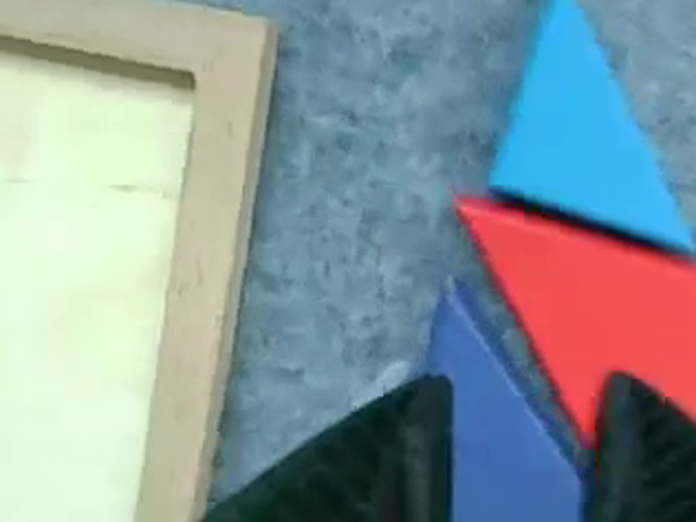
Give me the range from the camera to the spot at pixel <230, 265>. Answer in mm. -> Approx. 161 millimeters
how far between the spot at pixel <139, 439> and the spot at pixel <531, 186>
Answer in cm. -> Approx. 7.9 centimeters
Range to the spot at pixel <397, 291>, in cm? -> Approx. 16.8 centimeters
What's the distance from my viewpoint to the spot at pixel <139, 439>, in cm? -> Approx. 17.6 centimeters
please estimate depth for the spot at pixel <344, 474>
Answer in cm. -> Approx. 10.8 centimeters
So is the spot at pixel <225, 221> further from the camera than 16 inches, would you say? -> Nope
